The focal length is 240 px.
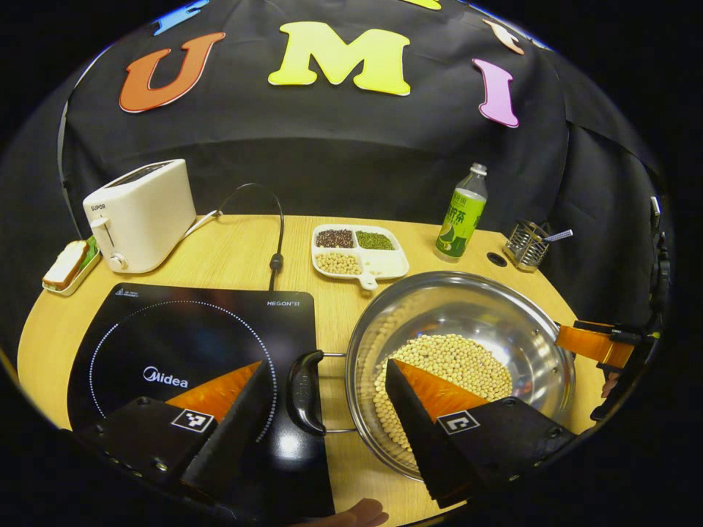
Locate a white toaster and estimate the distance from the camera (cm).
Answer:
(140, 216), 22.7 cm

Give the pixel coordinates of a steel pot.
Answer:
[455, 300]

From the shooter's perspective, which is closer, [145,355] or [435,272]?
[145,355]

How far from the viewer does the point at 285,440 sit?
118 mm

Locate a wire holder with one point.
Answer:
[526, 245]

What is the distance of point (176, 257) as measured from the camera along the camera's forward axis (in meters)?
0.321

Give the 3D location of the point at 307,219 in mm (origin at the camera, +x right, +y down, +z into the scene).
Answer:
(-94, -106, 485)

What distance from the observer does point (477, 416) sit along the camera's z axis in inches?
2.64

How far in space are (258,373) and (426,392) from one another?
0.097 meters

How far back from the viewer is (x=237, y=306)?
22.1 centimetres

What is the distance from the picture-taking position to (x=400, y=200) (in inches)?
23.19

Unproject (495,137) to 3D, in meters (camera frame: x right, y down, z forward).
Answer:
(0.439, -0.427, 0.504)

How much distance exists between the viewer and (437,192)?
59.4 centimetres

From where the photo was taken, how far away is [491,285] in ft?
0.818

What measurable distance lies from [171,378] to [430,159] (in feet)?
2.265

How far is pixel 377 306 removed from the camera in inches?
8.01

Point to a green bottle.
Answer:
(462, 216)

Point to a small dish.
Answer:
(77,281)

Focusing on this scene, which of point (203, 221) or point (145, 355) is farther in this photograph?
point (203, 221)

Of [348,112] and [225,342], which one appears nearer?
[225,342]

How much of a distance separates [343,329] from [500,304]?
198mm

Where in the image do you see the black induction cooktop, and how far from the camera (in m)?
[191,337], 0.172 m

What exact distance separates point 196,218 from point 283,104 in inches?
14.65
